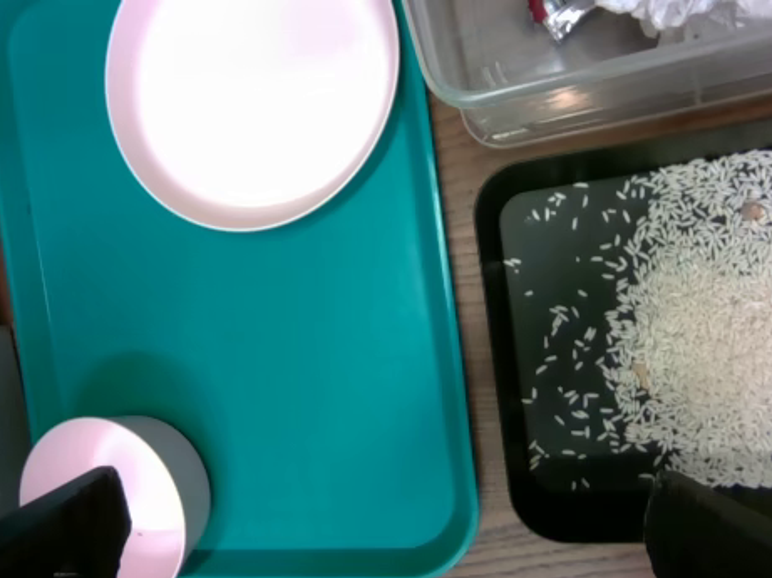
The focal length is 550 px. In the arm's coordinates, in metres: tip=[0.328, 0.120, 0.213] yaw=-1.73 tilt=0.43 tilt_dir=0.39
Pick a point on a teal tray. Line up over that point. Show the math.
Teal tray: at (272, 337)
Spot straight below the gripper: (475, 337)
Error right in the image: about -0.126 m
Error up in the image: about -0.005 m
Image right, in the arm's axes = (cos(yaw), sin(yaw)) = (cos(-1.73), sin(-1.73)) = (-0.159, -0.987)
Image up, in the arm's axes = (-sin(yaw), cos(yaw)) = (0.987, -0.159)
Move = error right * image right + error up * image up = -0.126 * (-0.159, -0.987) + (-0.005) * (0.987, -0.159) = (0.015, 0.125) m
Goal = tip + move = (0.328, 0.120) + (0.015, 0.125) = (0.343, 0.245) m
Distance to move = sqrt(0.015^2 + 0.125^2) = 0.126 m
Lined up before the move (within 0.02 m)? 0.126 >= 0.02, so no
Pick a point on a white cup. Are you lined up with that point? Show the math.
White cup: at (77, 451)
Spot straight below the gripper: (475, 337)
Error right in the image: about -0.247 m
Error up in the image: about -0.079 m
Image right, in the arm's axes = (cos(yaw), sin(yaw)) = (cos(-1.73), sin(-1.73)) = (-0.159, -0.987)
Image up, in the arm's axes = (-sin(yaw), cos(yaw)) = (0.987, -0.159)
Move = error right * image right + error up * image up = -0.247 * (-0.159, -0.987) + (-0.079) * (0.987, -0.159) = (-0.039, 0.256) m
Goal = tip + move = (0.328, 0.120) + (-0.039, 0.256) = (0.289, 0.376) m
Distance to move = sqrt((-0.039)^2 + 0.256^2) = 0.259 m
Lined up (within 0.02 m)? 0.259 >= 0.02, so no
